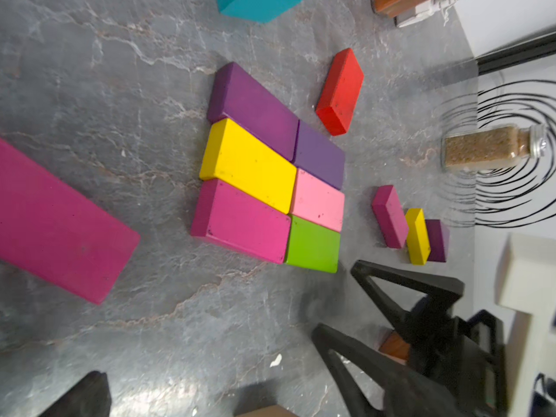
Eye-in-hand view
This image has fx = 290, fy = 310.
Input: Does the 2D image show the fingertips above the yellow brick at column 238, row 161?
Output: no
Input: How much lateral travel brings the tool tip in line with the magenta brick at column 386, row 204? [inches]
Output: 5 inches right
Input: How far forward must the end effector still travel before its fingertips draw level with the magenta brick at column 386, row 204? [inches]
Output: approx. 8 inches
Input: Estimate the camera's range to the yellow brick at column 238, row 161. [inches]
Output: approx. 6 inches
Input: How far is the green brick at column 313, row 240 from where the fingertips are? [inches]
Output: approx. 5 inches
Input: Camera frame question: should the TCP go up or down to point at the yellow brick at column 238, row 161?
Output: up
